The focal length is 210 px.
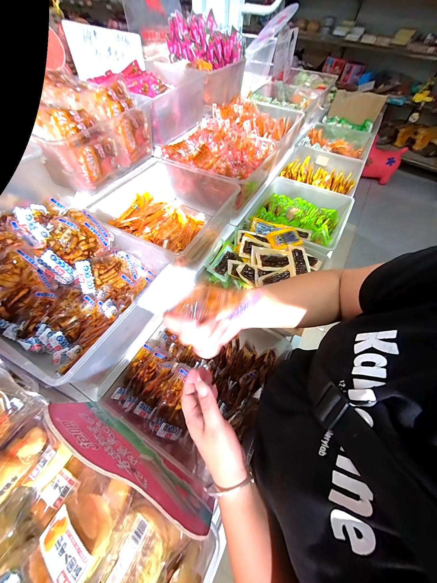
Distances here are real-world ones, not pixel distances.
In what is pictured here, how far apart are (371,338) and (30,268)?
525 millimetres

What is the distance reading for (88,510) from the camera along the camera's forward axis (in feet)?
0.828

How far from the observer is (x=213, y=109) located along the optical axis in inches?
31.30

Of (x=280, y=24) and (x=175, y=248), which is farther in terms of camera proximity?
(x=280, y=24)

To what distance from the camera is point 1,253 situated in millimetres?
340

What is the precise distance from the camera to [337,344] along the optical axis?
0.794ft

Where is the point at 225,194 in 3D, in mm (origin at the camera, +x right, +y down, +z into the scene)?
(20, -299, 646)

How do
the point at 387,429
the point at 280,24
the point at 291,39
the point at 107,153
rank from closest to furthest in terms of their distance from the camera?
the point at 387,429, the point at 107,153, the point at 280,24, the point at 291,39

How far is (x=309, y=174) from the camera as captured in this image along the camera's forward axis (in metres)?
0.819

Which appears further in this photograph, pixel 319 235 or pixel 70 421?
pixel 319 235

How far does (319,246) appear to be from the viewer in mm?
631

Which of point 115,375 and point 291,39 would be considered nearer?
point 115,375

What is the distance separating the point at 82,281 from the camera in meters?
0.444

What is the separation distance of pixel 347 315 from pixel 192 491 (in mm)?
369

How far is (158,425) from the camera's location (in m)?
0.418

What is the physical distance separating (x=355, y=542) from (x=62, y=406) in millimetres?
367

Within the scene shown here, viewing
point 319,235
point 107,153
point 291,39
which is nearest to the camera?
point 107,153

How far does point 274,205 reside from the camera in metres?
0.822

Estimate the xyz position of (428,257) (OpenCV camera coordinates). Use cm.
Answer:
(20.7, -3.4, 21.0)

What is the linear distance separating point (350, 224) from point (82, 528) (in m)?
2.458

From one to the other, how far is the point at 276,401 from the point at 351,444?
0.114 m

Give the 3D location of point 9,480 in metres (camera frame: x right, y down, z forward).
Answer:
(-0.248, 0.224, 0.252)

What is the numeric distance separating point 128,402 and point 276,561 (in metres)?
0.324
